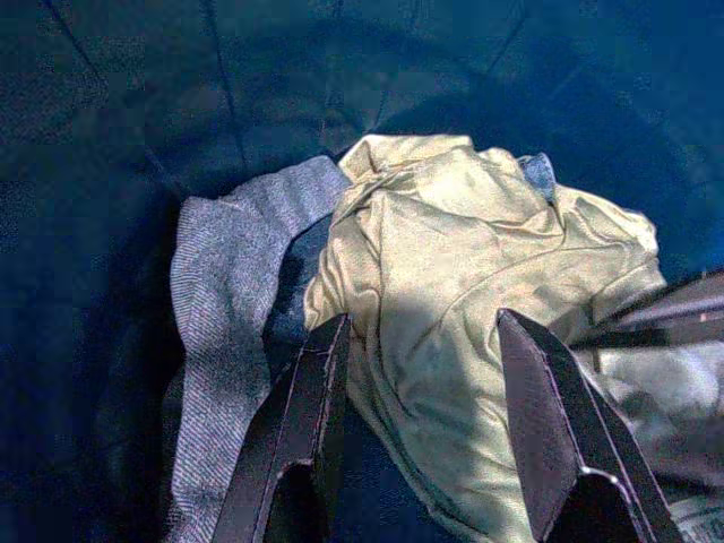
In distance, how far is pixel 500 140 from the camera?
0.27 meters

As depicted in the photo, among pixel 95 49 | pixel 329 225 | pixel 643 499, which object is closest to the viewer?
pixel 643 499

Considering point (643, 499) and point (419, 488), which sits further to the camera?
point (419, 488)

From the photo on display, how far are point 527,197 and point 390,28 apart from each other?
9.9 centimetres

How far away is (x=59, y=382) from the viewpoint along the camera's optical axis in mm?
163

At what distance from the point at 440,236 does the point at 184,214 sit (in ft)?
0.36

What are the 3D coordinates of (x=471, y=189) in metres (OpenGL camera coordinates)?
(0.050, 0.040, -0.219)

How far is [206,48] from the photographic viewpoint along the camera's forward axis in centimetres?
14.9

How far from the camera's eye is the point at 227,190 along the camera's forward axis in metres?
0.22

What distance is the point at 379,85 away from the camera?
216mm

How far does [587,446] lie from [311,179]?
0.633 ft

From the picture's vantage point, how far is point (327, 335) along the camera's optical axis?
96mm

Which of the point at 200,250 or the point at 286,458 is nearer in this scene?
the point at 286,458

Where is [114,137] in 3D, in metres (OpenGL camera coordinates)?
(-0.083, 0.046, -0.153)

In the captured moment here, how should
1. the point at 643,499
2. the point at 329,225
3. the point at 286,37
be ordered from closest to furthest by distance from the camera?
the point at 643,499, the point at 286,37, the point at 329,225

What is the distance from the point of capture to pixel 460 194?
218mm

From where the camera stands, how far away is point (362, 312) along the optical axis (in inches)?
7.46

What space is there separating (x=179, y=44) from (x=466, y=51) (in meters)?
0.13

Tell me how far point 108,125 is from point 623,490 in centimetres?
16.3

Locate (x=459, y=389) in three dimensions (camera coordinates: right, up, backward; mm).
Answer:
(35, -43, -172)

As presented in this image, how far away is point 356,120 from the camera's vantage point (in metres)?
0.23

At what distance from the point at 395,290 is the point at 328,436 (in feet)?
0.38

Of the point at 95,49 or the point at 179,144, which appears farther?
the point at 179,144
